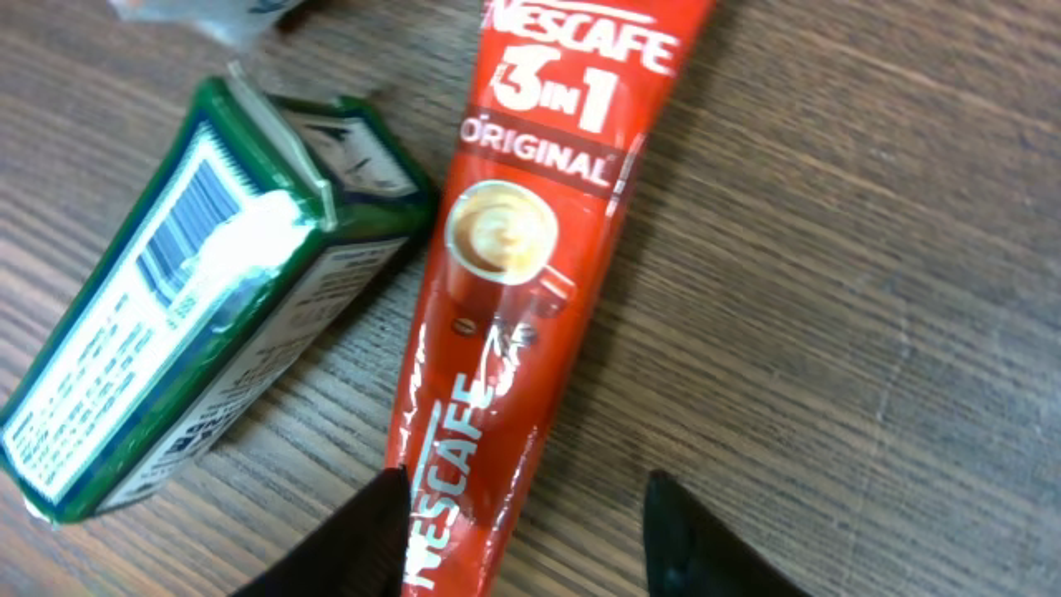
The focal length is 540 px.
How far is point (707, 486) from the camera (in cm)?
9.9
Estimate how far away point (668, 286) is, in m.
0.09
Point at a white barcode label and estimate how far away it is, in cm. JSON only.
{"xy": [159, 296], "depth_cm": 8.0}
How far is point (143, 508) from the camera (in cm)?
14.4
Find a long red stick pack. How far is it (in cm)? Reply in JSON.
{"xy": [581, 58], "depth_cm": 7.5}
